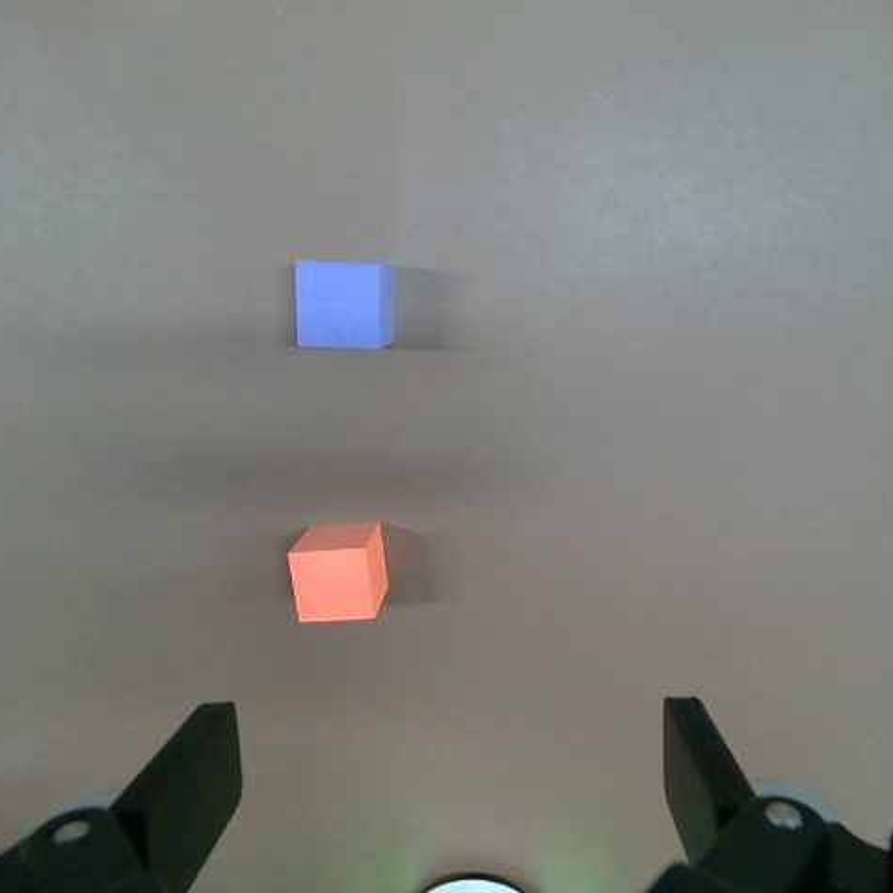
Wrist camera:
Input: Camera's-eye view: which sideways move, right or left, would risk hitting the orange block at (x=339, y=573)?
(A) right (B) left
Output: B
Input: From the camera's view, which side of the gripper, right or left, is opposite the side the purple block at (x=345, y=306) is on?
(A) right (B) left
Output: A
